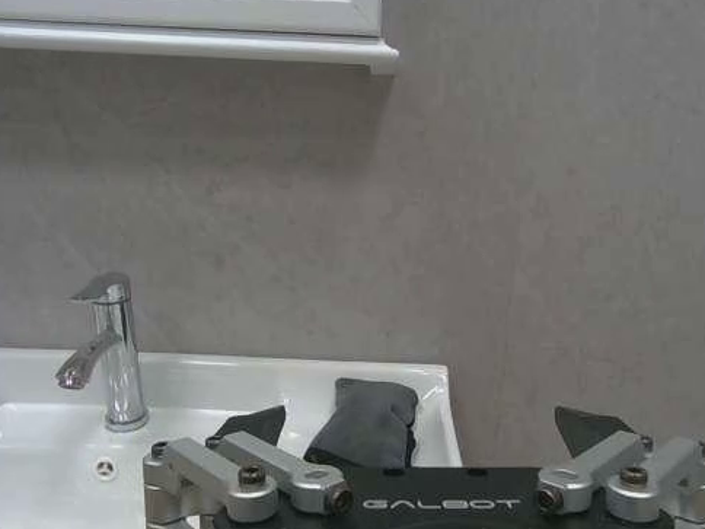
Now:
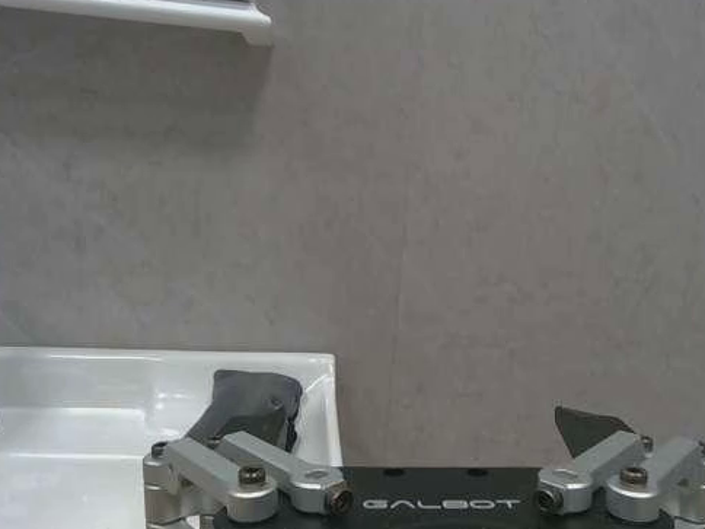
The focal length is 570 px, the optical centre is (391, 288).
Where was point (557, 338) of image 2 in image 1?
[671, 353]
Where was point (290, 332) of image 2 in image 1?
[405, 344]
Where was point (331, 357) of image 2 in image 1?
[445, 368]
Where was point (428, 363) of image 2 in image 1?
[539, 375]
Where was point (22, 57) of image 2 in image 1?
[176, 97]
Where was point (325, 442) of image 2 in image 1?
[444, 449]
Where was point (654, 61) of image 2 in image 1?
out of view
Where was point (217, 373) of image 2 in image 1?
[339, 382]
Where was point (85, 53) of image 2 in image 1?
[227, 90]
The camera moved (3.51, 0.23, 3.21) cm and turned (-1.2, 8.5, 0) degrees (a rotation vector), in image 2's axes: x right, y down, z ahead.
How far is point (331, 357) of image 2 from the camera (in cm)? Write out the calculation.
In image 1: (445, 368)
Lens distortion: small
Without the rotation = (445, 368) rotated by (1.2, -8.5, 0) degrees = (360, 356)
Disparity in x = 360 - 331 = 29 px
Pixels from centre = 360 - 391 = -31 px
Depth = (focal length * move right - pixels from centre * move ahead) / disparity = (570 * 3.51 - (-31) * 3.21) / 29 = (2000.7 - (-99.51)) / 29 = 2100.21 / 29 = 72.4 cm
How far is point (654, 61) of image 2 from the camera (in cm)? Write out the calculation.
In image 1: out of view, so can't triangulate
Depth by eye: about 69.9 cm
